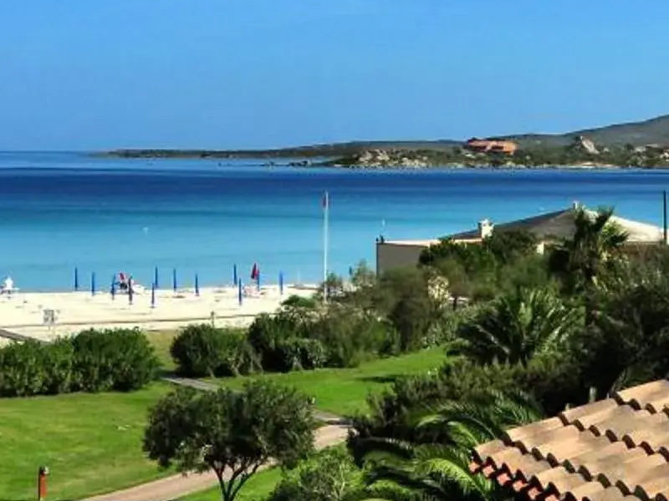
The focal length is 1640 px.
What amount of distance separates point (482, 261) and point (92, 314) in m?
16.9

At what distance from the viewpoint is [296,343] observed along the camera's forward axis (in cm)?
5411

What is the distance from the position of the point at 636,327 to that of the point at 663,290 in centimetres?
87

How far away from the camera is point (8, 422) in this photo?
43.0 metres

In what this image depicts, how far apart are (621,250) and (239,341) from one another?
15.0 metres

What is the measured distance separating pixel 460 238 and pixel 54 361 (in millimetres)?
31122

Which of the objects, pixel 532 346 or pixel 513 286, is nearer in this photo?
pixel 532 346

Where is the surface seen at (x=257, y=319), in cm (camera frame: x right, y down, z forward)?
(-260, 236, 5592)

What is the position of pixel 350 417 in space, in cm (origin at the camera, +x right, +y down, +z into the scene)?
(41, 412, 4042)

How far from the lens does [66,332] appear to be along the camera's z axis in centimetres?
6253

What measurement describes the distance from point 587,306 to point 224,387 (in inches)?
443

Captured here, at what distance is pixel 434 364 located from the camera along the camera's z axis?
53.1 meters

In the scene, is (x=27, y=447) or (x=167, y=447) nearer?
(x=167, y=447)

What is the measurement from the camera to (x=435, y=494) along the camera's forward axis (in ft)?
50.7

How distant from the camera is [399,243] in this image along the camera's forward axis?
75787 millimetres

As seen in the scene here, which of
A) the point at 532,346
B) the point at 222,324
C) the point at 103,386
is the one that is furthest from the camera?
the point at 222,324

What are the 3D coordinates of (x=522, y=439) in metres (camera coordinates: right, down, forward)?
(1.16, 1.17, 10.08)

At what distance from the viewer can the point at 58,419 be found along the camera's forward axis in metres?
43.7

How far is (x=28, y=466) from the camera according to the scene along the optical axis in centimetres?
3711

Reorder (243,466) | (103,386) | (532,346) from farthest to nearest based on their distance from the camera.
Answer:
1. (103,386)
2. (532,346)
3. (243,466)

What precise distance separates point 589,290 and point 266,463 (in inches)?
645

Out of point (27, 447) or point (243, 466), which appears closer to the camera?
point (243, 466)

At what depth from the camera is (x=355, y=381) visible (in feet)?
164
